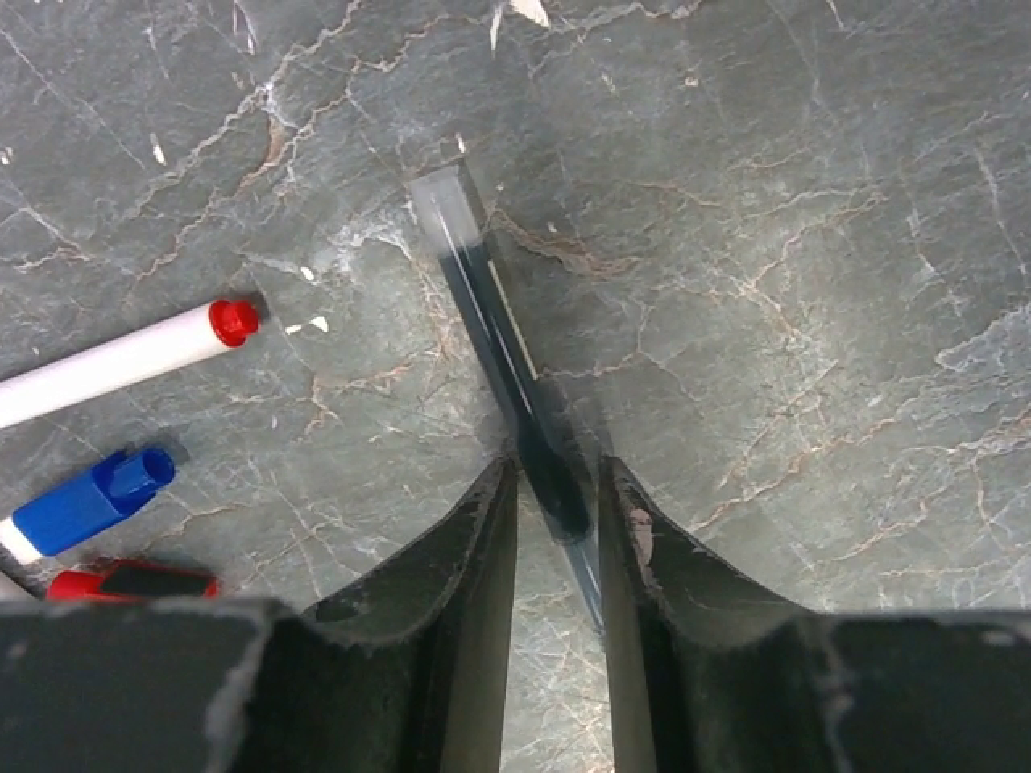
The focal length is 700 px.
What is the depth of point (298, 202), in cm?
13.4
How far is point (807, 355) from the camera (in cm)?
14.1
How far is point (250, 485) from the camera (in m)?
0.155
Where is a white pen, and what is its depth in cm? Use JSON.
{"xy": [81, 374], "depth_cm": 13.9}
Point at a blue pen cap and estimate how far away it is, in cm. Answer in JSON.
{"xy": [89, 498], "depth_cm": 14.4}
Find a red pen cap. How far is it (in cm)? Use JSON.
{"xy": [129, 580], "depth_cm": 15.7}
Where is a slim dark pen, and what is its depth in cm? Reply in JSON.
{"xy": [508, 348], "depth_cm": 14.0}
